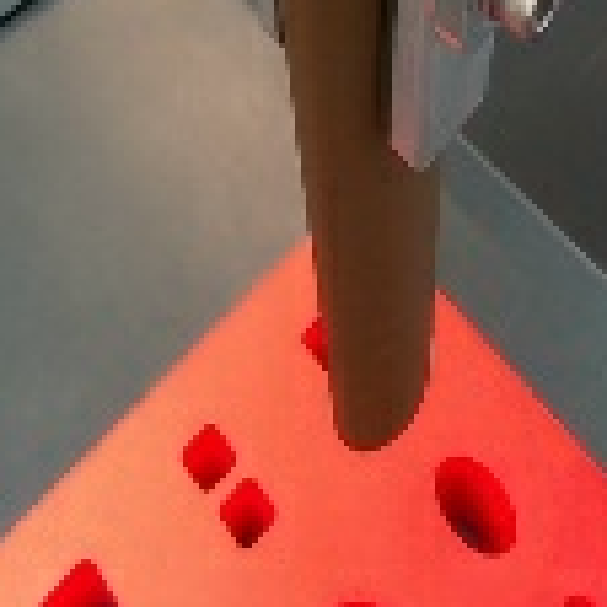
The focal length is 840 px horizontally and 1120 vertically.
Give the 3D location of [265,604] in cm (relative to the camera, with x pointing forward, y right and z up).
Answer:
(33.4, -1.4, -8.8)

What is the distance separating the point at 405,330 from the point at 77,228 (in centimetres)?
30.5

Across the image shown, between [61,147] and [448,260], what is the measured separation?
226 millimetres

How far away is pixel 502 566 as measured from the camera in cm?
34.2

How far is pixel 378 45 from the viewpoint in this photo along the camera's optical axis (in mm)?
130

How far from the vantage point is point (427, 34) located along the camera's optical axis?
0.121m

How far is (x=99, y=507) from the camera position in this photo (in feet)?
1.139

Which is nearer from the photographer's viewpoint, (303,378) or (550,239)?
(303,378)

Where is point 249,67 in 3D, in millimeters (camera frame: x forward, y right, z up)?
(512, -33, 110)

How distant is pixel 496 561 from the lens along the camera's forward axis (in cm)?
34.3

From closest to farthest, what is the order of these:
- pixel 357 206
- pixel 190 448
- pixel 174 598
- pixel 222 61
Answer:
1. pixel 357 206
2. pixel 174 598
3. pixel 190 448
4. pixel 222 61

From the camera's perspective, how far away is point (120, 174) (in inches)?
18.75

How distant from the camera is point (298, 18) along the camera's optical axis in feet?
0.417

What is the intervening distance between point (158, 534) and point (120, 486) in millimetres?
23

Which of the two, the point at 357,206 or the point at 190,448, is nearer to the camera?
the point at 357,206

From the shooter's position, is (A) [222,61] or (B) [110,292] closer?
(B) [110,292]

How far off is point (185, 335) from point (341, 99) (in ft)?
1.019

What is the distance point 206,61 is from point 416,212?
369mm

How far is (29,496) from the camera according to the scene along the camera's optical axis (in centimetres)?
40.1

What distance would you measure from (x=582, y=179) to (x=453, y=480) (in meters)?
0.158

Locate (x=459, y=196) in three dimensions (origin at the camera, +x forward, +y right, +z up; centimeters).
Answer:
(47.7, 8.9, 4.7)

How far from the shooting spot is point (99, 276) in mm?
450

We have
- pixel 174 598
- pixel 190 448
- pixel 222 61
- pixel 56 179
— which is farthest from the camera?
pixel 222 61
